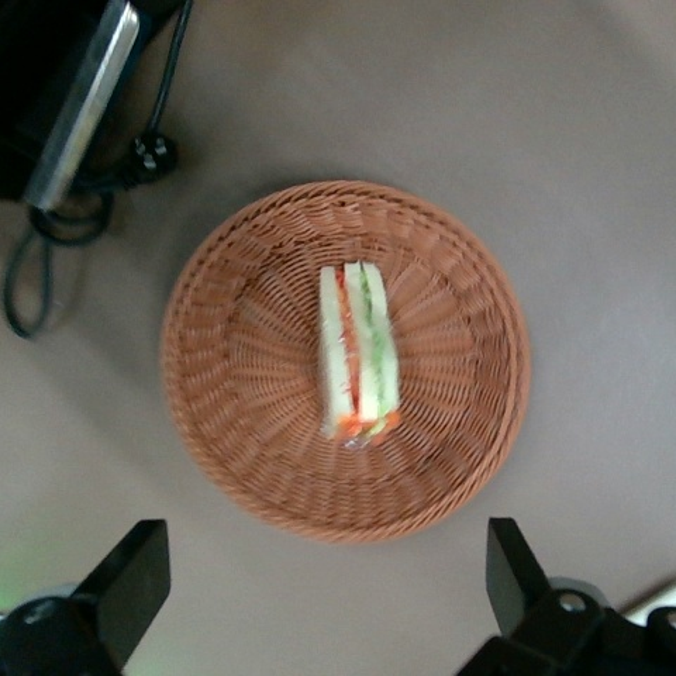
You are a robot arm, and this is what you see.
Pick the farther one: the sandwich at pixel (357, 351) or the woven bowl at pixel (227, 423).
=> The woven bowl.
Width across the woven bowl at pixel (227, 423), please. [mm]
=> ~291 mm.
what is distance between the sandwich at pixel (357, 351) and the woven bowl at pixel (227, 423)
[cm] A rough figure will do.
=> ~16 cm.
